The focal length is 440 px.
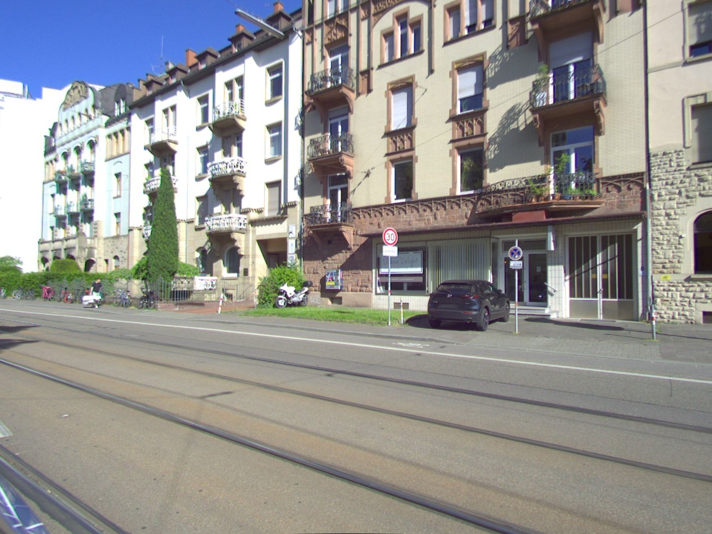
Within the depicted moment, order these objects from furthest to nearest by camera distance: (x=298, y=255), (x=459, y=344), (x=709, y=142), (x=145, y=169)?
(x=145, y=169) → (x=298, y=255) → (x=709, y=142) → (x=459, y=344)

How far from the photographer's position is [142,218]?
3614 centimetres

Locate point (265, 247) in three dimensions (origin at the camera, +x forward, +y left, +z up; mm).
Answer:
(27743, 5693, 1167)

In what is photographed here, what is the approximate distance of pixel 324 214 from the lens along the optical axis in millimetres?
24192

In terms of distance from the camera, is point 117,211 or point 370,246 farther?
point 117,211

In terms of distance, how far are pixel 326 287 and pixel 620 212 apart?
13.7m

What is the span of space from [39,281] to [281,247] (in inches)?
779

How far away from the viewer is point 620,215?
15.1 meters

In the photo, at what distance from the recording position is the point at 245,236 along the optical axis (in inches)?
1084

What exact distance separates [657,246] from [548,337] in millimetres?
6314

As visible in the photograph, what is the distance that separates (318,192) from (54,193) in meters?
38.3

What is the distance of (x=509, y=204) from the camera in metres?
18.1

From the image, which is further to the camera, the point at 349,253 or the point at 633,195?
the point at 349,253

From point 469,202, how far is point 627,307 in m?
7.12

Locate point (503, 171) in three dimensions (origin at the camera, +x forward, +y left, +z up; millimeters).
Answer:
(18376, -6077, 3825)

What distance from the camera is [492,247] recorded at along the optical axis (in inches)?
737

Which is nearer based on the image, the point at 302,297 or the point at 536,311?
the point at 536,311

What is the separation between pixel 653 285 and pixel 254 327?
45.8ft

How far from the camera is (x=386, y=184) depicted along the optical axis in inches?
859

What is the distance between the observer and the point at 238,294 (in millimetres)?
27693

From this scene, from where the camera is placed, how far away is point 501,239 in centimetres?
1895

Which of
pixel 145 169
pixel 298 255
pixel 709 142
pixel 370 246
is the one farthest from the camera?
pixel 145 169

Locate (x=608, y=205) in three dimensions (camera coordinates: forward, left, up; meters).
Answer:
(16.05, -9.05, 2.14)
